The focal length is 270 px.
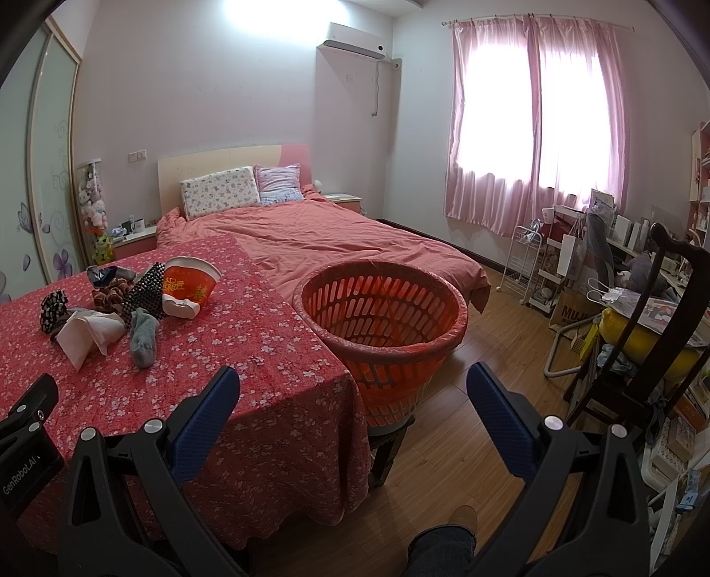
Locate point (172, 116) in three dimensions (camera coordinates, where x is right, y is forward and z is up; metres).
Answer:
(-1.579, 1.606, 1.487)

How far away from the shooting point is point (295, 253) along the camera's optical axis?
1262 mm

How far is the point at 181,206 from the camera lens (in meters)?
1.89

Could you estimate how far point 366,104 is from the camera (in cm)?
268.0

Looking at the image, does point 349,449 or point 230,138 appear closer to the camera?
point 349,449

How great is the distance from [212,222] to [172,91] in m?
1.37

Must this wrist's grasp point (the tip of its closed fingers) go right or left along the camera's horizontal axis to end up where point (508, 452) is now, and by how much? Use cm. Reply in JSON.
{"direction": "right", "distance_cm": 4.9}

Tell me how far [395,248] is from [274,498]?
1.21 meters

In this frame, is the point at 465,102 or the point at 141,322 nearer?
the point at 141,322

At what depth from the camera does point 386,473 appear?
696mm

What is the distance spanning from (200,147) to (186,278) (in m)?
2.31

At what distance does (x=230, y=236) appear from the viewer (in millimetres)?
646

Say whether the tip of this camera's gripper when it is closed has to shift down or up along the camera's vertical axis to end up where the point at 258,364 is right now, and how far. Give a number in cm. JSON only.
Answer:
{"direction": "down", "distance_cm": 4.3}

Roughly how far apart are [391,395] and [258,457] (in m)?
0.19

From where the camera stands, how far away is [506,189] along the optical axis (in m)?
2.02

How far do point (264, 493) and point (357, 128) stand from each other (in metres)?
3.26

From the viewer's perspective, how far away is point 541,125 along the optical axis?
1541 millimetres

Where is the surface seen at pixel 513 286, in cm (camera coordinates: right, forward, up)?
(134.4, 206.3, 1.5)

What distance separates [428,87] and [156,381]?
10.964 ft

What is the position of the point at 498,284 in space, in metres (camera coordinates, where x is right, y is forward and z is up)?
(1.210, 2.106, 0.033)

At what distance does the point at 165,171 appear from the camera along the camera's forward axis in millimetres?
1738

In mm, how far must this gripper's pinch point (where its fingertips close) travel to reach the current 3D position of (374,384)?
227

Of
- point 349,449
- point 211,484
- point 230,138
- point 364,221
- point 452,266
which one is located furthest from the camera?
point 230,138

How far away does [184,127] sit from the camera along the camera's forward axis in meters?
1.73

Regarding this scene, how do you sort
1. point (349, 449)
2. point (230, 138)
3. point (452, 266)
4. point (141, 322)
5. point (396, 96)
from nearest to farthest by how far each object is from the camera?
point (141, 322) → point (349, 449) → point (452, 266) → point (230, 138) → point (396, 96)

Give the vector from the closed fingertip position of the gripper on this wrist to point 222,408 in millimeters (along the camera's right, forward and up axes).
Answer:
(-52, -41, -9)

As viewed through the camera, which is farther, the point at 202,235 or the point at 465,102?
the point at 465,102
